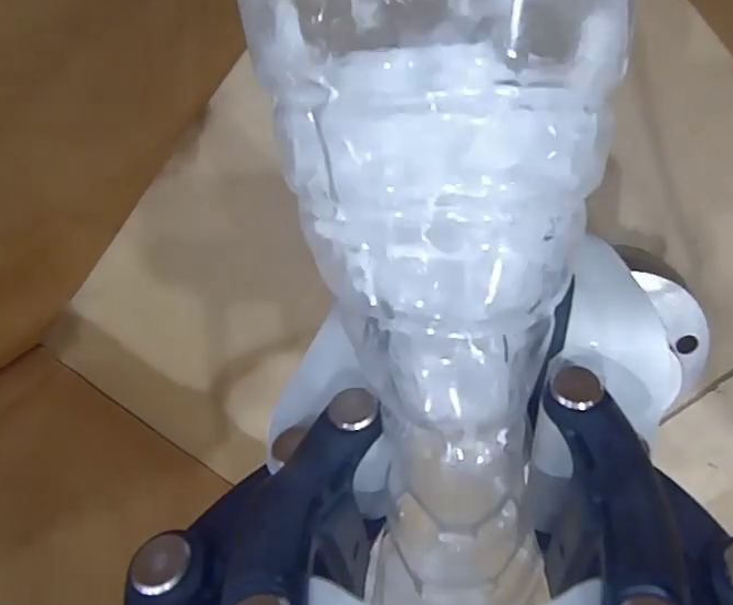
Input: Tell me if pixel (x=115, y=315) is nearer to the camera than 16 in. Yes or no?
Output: Yes
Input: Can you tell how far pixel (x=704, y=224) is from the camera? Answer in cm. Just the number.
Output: 14.6
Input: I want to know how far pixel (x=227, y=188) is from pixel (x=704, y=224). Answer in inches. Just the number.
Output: 5.8
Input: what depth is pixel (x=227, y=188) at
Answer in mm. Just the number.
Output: 176
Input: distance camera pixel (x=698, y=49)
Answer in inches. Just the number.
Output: 5.0
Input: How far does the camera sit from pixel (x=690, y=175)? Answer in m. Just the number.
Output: 0.141
